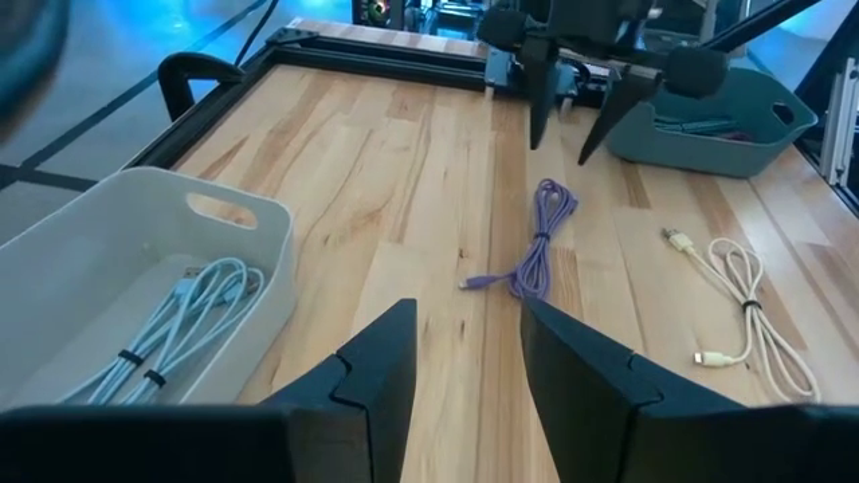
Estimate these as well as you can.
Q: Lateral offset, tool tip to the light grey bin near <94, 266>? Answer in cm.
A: 24.5 centimetres left
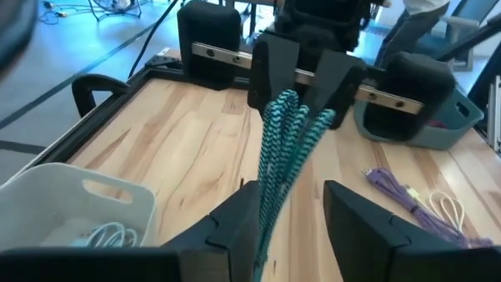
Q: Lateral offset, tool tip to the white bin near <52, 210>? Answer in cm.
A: 24.9 centimetres left
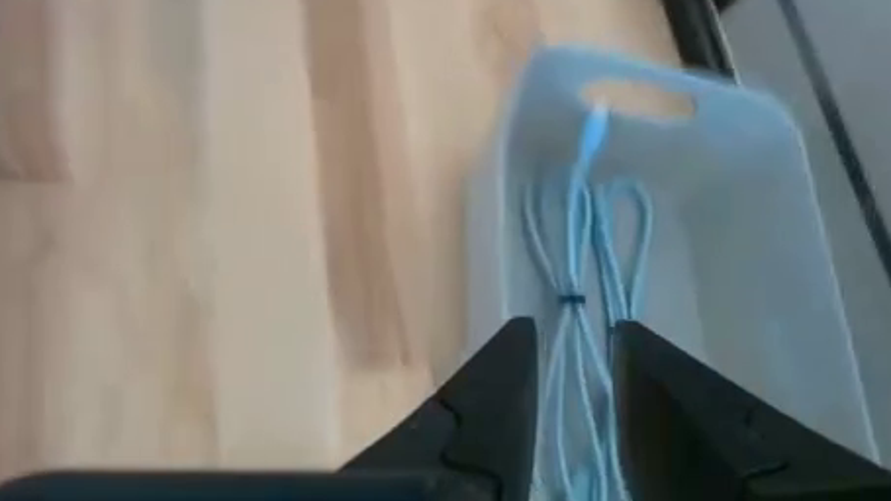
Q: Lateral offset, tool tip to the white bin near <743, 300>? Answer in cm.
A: 9.9 centimetres right
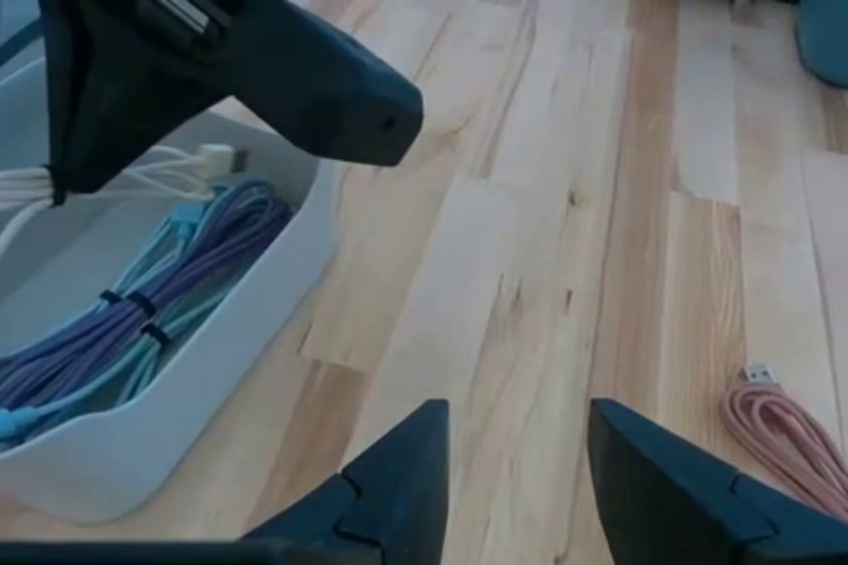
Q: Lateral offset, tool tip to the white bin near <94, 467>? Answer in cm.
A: 13.5 centimetres left
